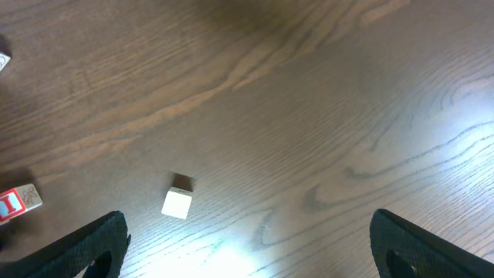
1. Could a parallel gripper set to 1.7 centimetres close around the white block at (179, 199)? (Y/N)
N
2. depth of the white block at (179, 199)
~31 centimetres
